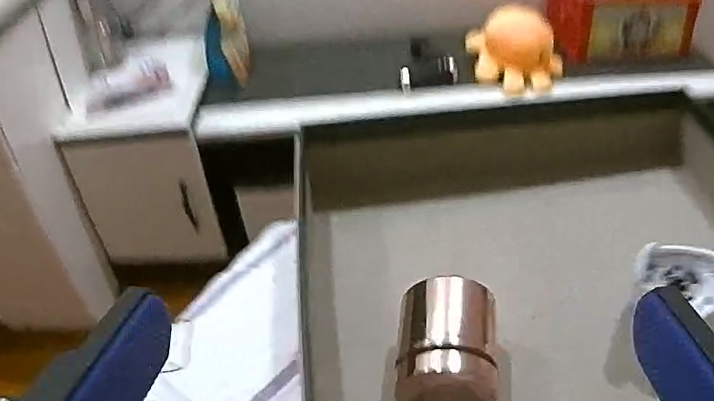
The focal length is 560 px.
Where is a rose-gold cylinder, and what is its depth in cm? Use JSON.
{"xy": [447, 316], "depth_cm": 21.5}
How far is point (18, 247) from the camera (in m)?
0.894
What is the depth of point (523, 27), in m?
1.027
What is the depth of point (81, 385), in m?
0.071
